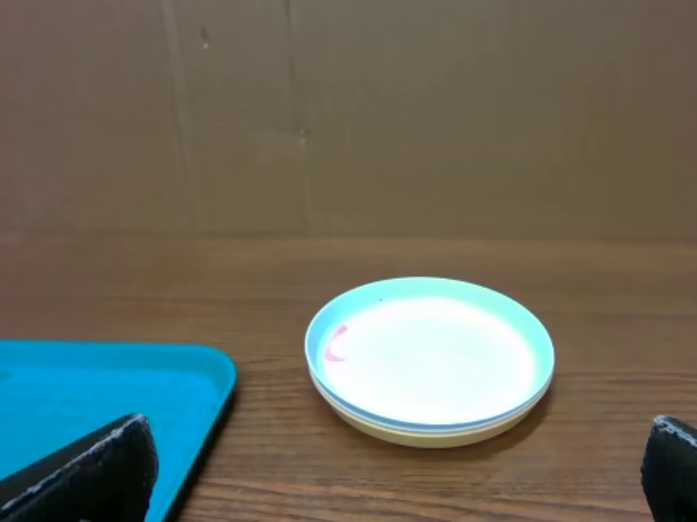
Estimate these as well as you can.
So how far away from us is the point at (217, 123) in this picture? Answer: Around 61.5 cm.
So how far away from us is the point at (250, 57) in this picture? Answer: Around 57.3 cm.
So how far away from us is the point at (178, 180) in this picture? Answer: Around 65.7 cm.
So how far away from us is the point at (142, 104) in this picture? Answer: Around 62.4 cm.
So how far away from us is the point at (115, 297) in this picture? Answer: Around 54.0 cm.
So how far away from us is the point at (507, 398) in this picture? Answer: Around 34.8 cm.
